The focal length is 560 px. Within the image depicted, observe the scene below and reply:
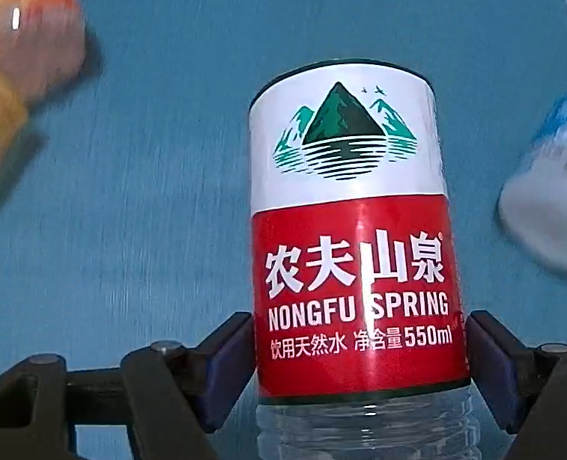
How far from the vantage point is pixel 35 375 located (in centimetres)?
9.4

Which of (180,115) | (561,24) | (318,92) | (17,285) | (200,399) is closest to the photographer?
(200,399)

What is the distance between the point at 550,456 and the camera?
0.065 metres

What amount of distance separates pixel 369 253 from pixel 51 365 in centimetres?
7.4

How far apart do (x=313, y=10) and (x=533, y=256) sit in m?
0.176

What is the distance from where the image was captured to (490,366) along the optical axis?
115 mm

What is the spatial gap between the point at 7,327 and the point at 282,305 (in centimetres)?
15.8

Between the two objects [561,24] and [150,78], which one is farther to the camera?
[561,24]

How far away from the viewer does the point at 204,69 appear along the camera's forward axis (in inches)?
10.75

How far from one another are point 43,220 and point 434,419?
195mm

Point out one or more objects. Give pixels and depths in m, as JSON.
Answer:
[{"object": "teal patterned cloth", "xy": [165, 143], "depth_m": 0.259}]

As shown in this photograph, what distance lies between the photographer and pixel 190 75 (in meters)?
0.271

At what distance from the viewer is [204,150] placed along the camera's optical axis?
0.259m

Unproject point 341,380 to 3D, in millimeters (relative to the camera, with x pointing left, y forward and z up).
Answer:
(-13, 122, -34)

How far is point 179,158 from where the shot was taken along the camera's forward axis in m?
0.257

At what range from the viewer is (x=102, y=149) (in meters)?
0.256

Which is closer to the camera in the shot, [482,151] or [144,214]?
[144,214]

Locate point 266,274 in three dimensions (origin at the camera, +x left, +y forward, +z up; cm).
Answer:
(0.4, 13.8, -1.1)
